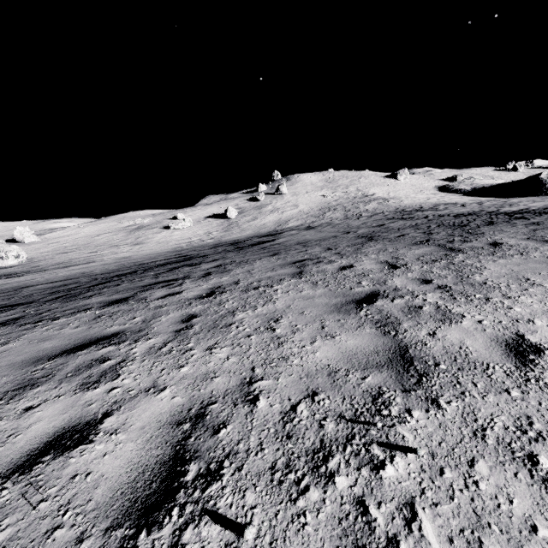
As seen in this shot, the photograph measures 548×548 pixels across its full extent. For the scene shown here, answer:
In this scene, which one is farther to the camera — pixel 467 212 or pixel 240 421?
pixel 467 212

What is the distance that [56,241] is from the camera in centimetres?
4144

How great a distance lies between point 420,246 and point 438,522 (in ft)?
26.1

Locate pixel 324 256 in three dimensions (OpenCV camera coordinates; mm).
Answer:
(1595, -550, 8578)

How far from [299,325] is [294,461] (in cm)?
196

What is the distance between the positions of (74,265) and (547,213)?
112 feet

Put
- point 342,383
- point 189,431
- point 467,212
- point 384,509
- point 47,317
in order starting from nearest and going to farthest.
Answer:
point 384,509 → point 189,431 → point 342,383 → point 47,317 → point 467,212

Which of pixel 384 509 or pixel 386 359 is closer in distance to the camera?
pixel 384 509

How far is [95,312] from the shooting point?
5.32 metres

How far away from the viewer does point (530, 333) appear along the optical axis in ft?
9.59

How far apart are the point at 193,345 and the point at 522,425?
311 cm

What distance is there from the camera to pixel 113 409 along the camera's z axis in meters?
2.43

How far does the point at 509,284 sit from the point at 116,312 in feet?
22.1

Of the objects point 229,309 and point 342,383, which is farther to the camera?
point 229,309

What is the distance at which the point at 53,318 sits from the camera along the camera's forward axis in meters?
5.23

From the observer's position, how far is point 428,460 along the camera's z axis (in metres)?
1.68

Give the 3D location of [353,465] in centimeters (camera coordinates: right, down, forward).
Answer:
(49, 119, 170)

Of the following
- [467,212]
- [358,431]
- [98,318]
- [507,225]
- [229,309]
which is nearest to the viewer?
[358,431]

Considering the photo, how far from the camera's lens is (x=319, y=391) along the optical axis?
2377mm

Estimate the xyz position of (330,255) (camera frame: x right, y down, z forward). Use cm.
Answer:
(179, -58, 859)

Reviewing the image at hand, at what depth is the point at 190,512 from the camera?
154cm

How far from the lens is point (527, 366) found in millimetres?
2416

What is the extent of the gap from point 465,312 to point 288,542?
131 inches
